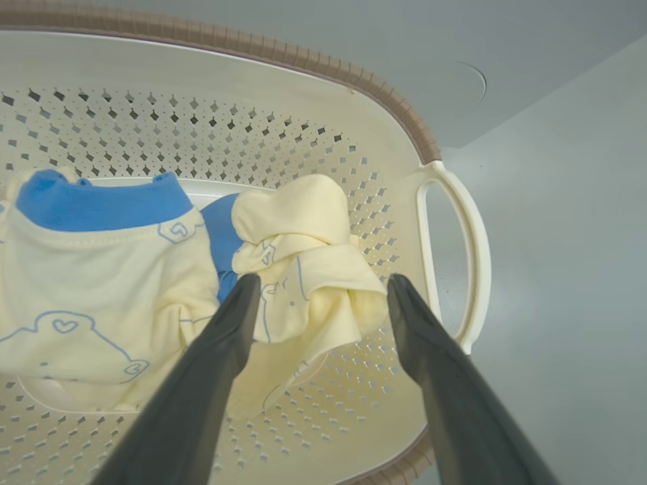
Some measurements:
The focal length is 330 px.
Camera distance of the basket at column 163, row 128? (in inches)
It's roughly 8.9 in from the lens.
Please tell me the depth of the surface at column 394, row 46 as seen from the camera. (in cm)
Its depth is about 22.5 cm.
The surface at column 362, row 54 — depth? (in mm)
About 231 mm.
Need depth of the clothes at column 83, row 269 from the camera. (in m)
0.163 m.
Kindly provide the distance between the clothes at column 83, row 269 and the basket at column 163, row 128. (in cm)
I'd say 11.1 cm.
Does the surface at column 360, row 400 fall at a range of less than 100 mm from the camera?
no
